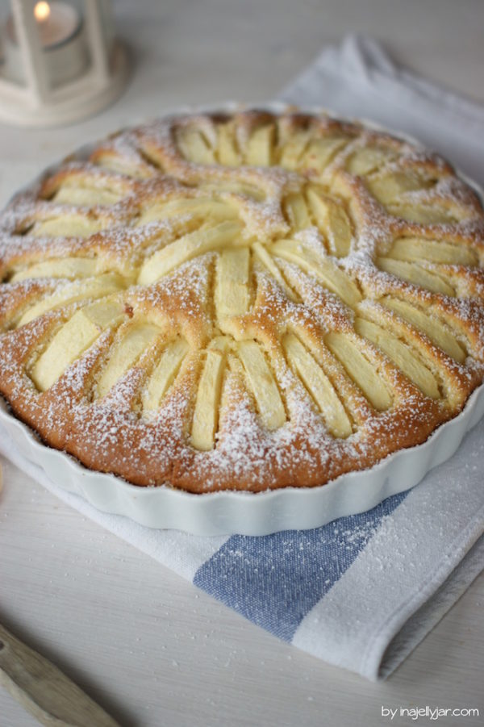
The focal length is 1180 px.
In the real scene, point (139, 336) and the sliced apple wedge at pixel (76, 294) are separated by four centimetres, point to point.
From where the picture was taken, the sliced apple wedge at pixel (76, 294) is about sixty-three centimetres away.
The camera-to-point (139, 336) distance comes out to sixty-one centimetres.
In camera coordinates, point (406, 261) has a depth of sixty-five centimetres.
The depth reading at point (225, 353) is sixty centimetres.
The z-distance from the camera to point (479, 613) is fifty-eight centimetres.
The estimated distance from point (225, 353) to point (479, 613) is eighteen centimetres.
